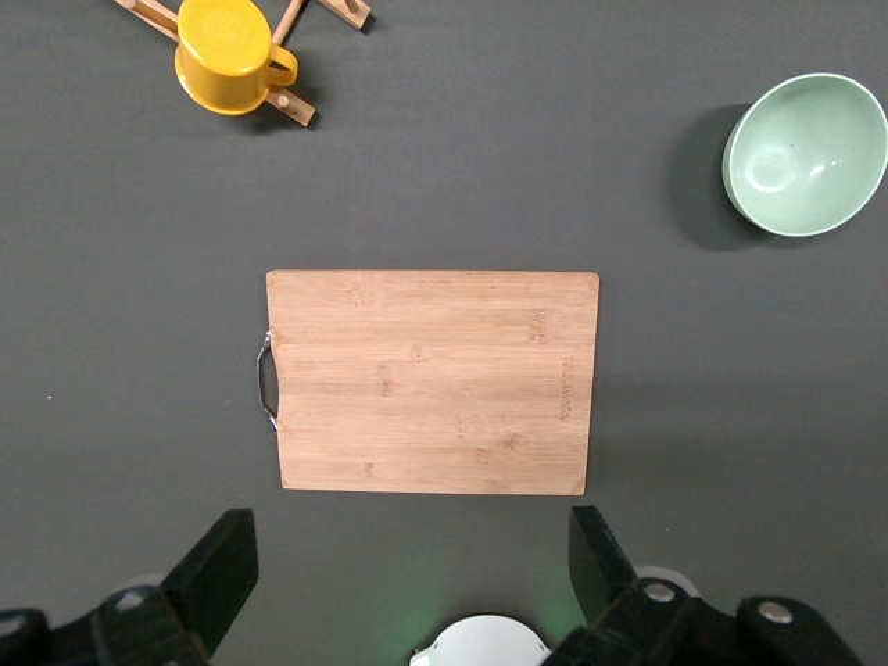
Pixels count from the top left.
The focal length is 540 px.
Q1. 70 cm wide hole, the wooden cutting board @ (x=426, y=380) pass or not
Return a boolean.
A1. True

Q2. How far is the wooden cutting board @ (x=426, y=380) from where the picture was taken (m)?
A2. 0.558 m.

